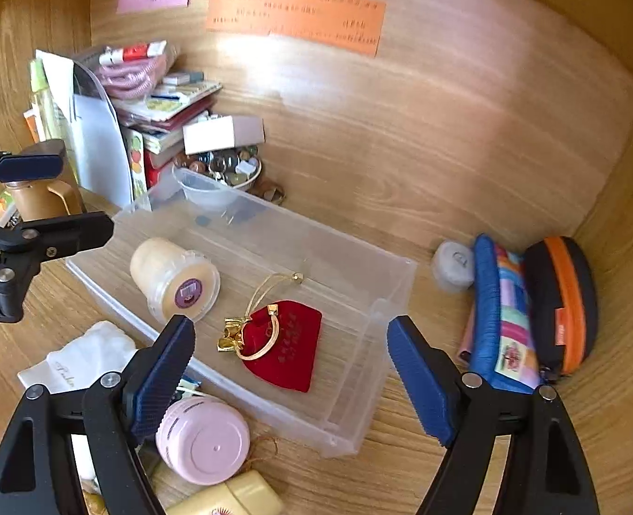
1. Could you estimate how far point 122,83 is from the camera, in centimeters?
23.5cm, roughly.
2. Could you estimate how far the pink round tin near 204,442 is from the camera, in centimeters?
14.4cm, roughly.
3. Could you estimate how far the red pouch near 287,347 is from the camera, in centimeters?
23.2cm, roughly.
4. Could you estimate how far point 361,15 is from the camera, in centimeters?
21.6cm, roughly.
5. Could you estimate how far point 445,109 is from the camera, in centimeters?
25.8cm, roughly.
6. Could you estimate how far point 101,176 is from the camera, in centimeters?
30.9cm, roughly.
